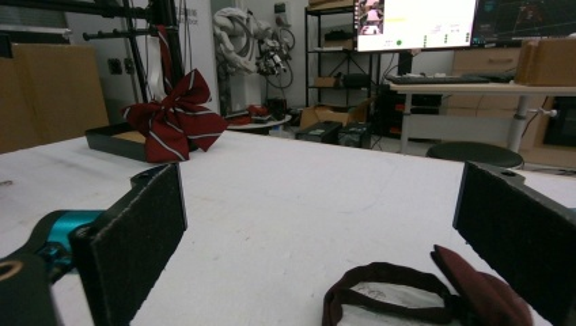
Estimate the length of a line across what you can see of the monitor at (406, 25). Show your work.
Real size ≈ 58.2 cm
Edge pixels: (355, 25), (472, 25)
Size in the image = 472 - 355 = 117 px
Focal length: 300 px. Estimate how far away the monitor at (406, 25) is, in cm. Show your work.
Distance = focal length * real size / size in the image = 300 * 58.2 / 117 = 149.2 cm
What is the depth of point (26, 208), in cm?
30.9
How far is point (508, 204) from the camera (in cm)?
7.2
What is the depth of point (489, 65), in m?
2.05
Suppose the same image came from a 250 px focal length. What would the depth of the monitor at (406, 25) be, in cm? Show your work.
Distance = focal length * real size / size in the image = 250 * 58.2 / 117 = 124.4 cm
